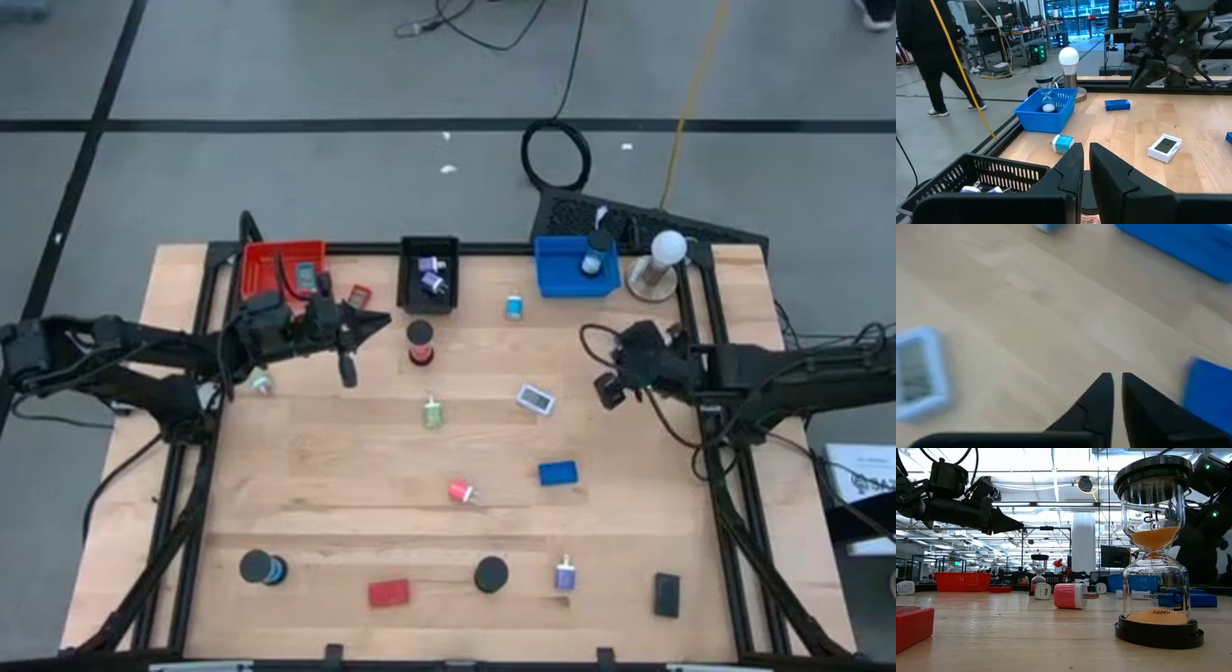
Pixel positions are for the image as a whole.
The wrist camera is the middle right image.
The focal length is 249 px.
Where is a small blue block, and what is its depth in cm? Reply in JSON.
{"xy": [1213, 391], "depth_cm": 16.8}
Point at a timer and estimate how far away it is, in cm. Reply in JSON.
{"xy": [915, 373], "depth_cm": 17.3}
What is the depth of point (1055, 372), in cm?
18.8
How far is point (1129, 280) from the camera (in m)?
0.225
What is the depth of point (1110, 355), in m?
0.195
